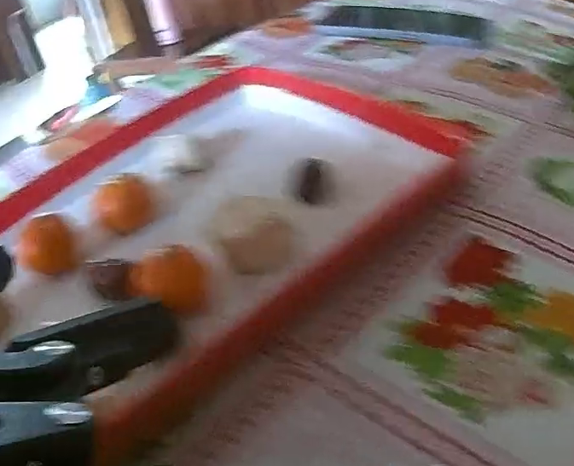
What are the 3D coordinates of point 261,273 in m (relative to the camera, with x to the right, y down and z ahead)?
(-0.012, 0.018, 0.242)

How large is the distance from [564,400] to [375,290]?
94 mm

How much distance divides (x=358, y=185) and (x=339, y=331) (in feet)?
0.34

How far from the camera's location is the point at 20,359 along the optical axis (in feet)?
0.31

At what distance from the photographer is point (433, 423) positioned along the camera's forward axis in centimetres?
17.4

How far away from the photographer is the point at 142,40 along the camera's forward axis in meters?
1.61

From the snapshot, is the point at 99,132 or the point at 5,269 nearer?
the point at 5,269

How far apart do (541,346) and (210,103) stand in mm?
282

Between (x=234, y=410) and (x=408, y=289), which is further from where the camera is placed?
(x=408, y=289)

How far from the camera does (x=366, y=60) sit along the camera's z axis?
1.436 feet

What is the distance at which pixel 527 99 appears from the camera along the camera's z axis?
1.160ft

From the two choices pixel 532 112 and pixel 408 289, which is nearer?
pixel 408 289

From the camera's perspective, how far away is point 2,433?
7.1 cm

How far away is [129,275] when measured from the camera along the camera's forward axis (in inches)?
9.29

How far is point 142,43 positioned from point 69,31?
2.69 meters

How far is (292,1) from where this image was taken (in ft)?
4.82

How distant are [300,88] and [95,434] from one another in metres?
0.30

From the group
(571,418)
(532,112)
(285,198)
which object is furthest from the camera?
(532,112)

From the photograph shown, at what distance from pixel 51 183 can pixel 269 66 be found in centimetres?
22.2

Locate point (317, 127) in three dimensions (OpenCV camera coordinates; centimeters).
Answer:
(2.0, -7.1, 34.4)

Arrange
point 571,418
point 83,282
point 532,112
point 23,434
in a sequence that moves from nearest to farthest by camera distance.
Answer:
point 23,434
point 571,418
point 83,282
point 532,112

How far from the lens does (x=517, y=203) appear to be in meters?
0.26

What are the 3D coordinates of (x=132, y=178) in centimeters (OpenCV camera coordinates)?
(-8.5, -3.2, 28.2)
